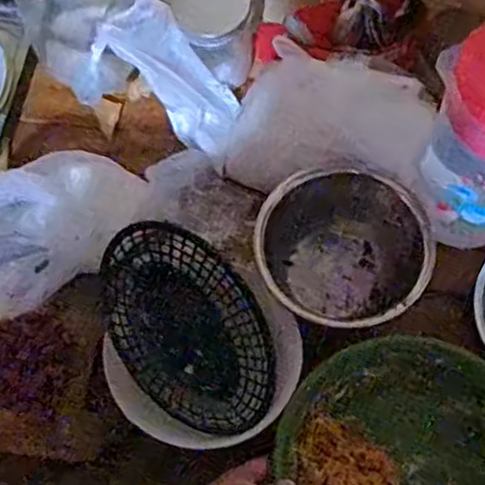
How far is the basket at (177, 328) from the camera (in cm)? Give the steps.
Opposite edges: (123, 228), (251, 429)
Real size ≈ 23.2 cm
Apparent size = sqrt((251 - 123)^2 + (429 - 228)^2) = 238 px
Focal length ≈ 660 px
Distance = focal length * real size / apparent size = 660 * 23.2 / 238 = 64.3 cm
